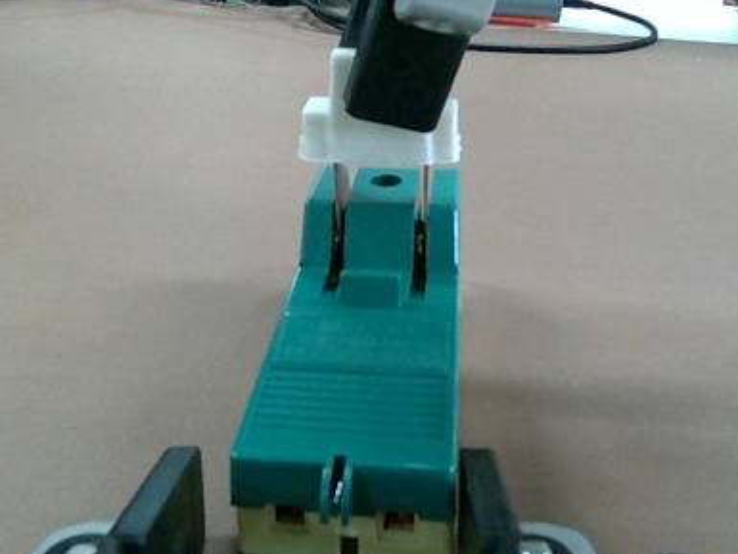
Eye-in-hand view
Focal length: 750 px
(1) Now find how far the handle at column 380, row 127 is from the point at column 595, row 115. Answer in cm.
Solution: 26.9 centimetres
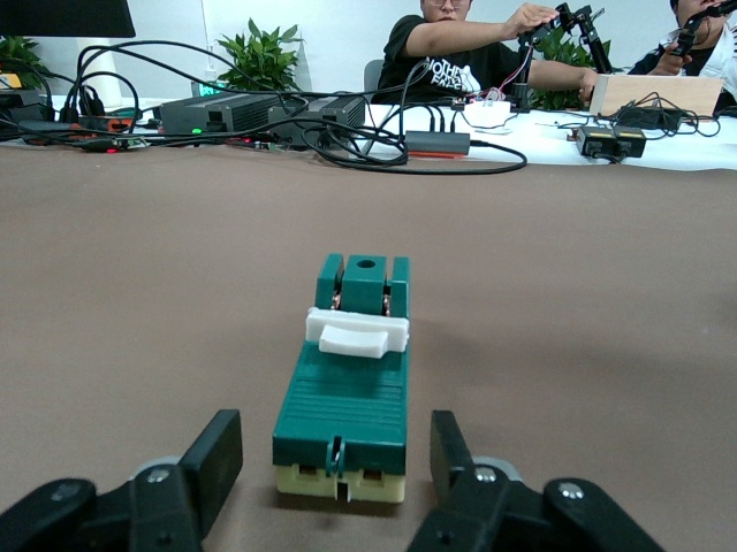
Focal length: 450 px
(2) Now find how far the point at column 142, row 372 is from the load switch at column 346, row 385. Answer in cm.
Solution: 11.2 centimetres
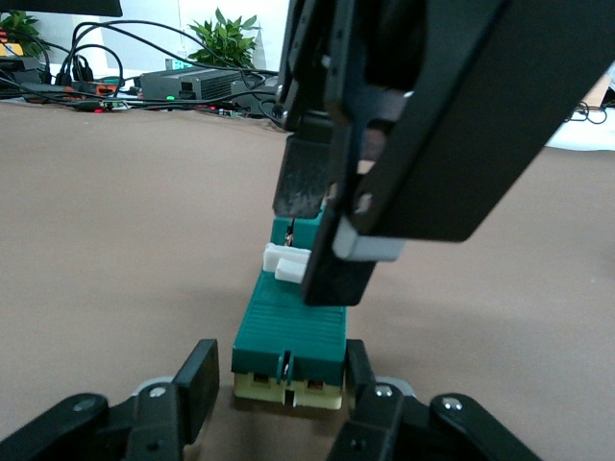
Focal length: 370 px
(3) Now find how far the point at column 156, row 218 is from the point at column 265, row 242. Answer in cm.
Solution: 9.3 centimetres
